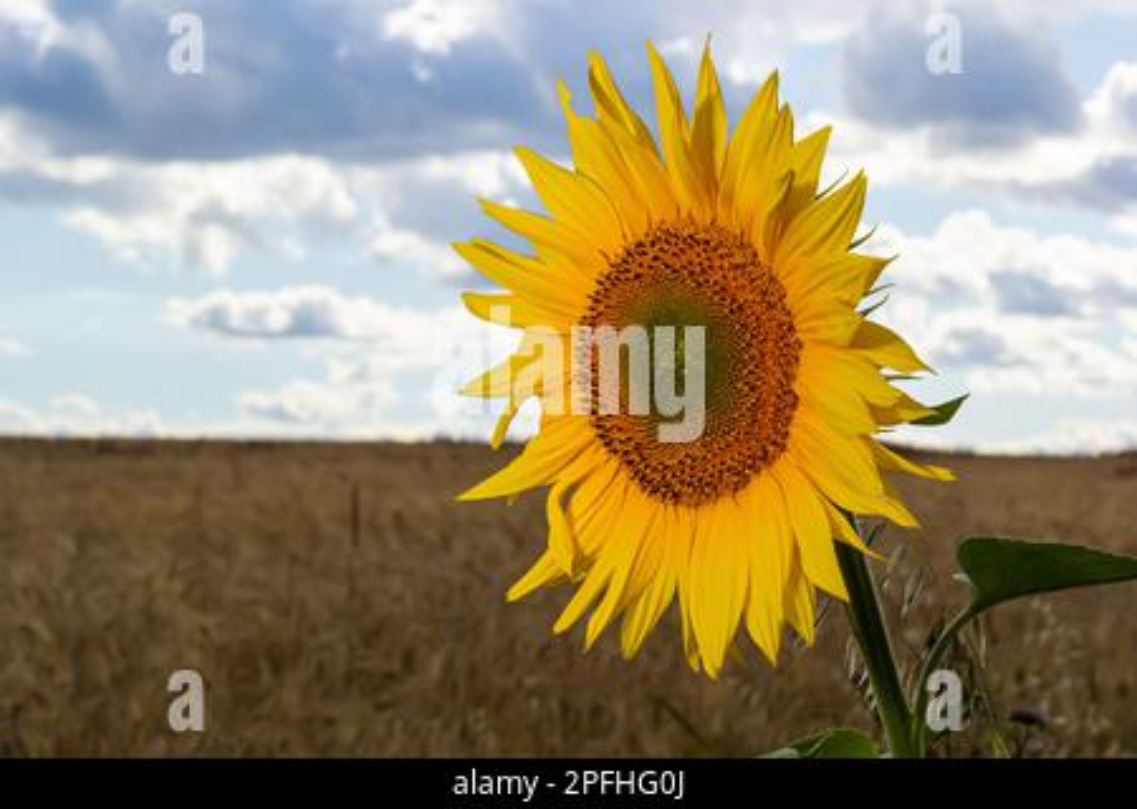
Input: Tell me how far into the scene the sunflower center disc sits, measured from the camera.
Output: About 74.5 cm.
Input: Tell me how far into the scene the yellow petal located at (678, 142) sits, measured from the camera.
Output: About 73.2 cm.
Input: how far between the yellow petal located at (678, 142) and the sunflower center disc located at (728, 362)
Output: About 7.4 cm.
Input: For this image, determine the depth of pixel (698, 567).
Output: About 75.9 cm.
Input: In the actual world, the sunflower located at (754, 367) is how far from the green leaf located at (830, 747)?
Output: About 12.5 cm.
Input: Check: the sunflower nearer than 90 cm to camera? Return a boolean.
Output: True
